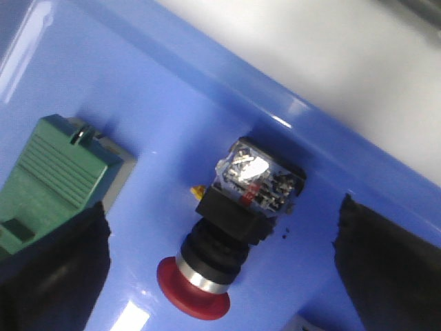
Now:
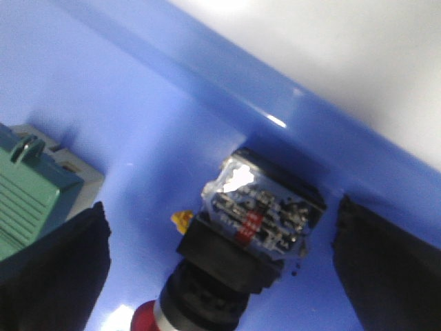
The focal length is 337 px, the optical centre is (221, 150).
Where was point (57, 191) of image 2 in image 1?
[105, 166]
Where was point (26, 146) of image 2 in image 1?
[82, 132]
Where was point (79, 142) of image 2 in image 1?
[117, 132]
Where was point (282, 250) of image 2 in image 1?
[274, 209]
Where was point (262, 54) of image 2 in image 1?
[262, 66]
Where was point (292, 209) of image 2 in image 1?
[282, 179]
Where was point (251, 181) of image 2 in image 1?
[253, 159]
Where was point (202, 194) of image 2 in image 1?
[216, 168]
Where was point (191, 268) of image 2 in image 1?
[206, 225]
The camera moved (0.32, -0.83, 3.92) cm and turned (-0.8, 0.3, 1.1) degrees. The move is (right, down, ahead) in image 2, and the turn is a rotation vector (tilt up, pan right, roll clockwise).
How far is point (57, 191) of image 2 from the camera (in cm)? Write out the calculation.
In image 1: (105, 166)
Lens distortion: small
Without the rotation = (105, 166) rotated by (0.8, -0.3, -1.1) degrees = (103, 164)
Parallax in x = 103 - 57 = 46 px
Pixels from centre = 103 - 221 = -118 px
Depth = (focal length · move right - pixels from centre · move ahead) / parallax = (337 · 0.32 - (-118) · 3.92) / 46 = (107.84 - (-462.56)) / 46 = 570.4 / 46 = 12.4 cm
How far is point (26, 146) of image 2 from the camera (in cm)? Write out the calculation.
In image 1: (82, 132)
Lens distortion: small
Without the rotation = (82, 132) rotated by (0.8, -0.3, -1.1) degrees = (79, 130)
Parallax in x = 79 - 26 = 53 px
Pixels from centre = 79 - 221 = -142 px
Depth = (focal length · move right - pixels from centre · move ahead) / parallax = (337 · 0.32 - (-142) · 3.92) / 53 = (107.84 - (-556.64)) / 53 = 664.48 / 53 = 12.5 cm
